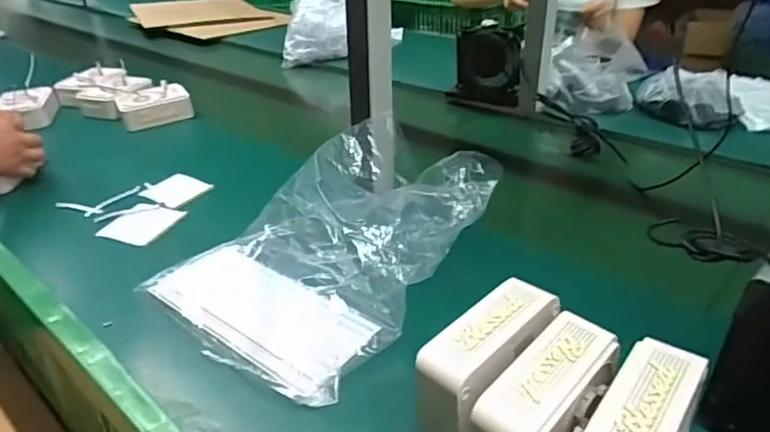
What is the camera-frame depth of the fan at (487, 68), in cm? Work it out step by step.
Edge pixels: (488, 19), (489, 104)
Real size parallel to the image plane ~ 16.4 cm
Size in the image = sqrt((489 - 488)**2 + (104 - 19)**2) = 85 px
Focal length ~ 560 px
Depth = focal length * real size / size in the image = 560 * 16.4 / 85 = 108.0 cm
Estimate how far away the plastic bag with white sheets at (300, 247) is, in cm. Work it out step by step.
Edge pixels: (246, 373), (471, 151)
Real size parallel to the image plane ~ 34.3 cm
Size in the image = sqrt((471 - 246)**2 + (373 - 151)**2) = 316 px
Depth = focal length * real size / size in the image = 560 * 34.3 / 316 = 60.8 cm
